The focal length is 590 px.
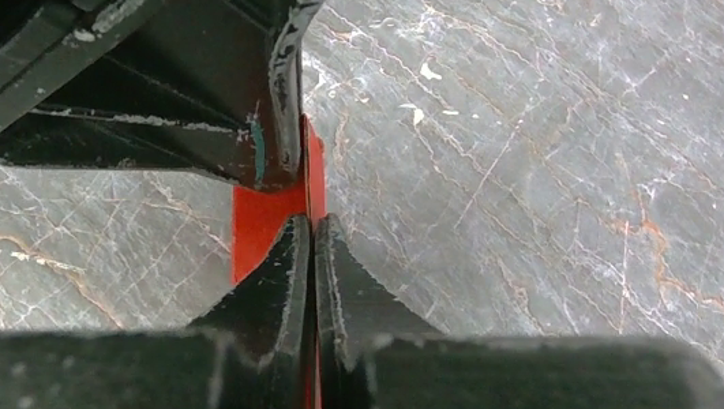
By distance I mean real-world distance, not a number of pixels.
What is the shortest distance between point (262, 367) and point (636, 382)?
0.023 meters

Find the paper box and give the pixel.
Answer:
[255,228]

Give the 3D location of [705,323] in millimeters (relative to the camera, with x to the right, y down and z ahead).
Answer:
(163, 56, 297)

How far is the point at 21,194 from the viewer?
0.216 meters

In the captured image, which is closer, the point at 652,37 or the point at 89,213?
the point at 89,213

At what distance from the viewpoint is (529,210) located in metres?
0.284

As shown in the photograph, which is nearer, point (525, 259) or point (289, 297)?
point (289, 297)

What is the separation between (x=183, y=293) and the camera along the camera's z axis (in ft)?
0.740

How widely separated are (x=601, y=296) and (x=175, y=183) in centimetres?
19.9

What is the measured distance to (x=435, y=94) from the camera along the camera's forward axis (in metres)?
0.286

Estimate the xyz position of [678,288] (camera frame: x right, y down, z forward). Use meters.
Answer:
(0.151, 0.040, 0.298)

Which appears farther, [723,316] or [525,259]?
[723,316]

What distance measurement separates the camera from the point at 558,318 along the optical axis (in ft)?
0.896

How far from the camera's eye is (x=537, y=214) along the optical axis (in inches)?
11.22

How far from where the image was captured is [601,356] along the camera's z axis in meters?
0.035

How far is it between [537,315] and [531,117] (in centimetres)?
9.7

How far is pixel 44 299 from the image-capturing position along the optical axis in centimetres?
21.0
